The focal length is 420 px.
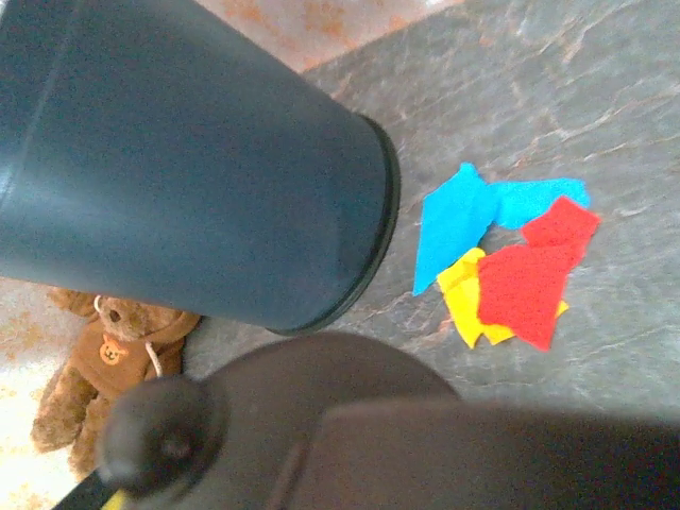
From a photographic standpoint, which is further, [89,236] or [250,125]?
[250,125]

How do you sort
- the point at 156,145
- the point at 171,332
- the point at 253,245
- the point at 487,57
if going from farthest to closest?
the point at 171,332 → the point at 487,57 → the point at 253,245 → the point at 156,145

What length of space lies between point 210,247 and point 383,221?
13.8 centimetres

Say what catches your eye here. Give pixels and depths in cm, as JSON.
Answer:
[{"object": "paper scraps", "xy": [499, 267], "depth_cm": 26.5}]

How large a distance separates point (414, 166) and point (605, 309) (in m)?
0.18

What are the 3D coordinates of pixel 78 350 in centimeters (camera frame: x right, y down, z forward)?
(-33.5, 12.4, 51.8)

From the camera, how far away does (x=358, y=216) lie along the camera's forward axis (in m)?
0.32

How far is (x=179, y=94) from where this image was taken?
0.22m

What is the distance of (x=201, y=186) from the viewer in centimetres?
23.8

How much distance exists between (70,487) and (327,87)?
61.6 centimetres

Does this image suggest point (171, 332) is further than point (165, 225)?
Yes

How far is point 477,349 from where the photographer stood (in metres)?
0.27

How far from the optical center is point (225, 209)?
25.2cm

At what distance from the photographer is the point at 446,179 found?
0.32 meters

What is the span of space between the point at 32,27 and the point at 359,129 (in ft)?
0.73

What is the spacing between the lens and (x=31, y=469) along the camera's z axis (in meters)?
0.52

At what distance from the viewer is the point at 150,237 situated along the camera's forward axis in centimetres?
23.8

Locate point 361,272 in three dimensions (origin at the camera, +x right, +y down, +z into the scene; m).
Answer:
(0.014, 0.017, 0.333)
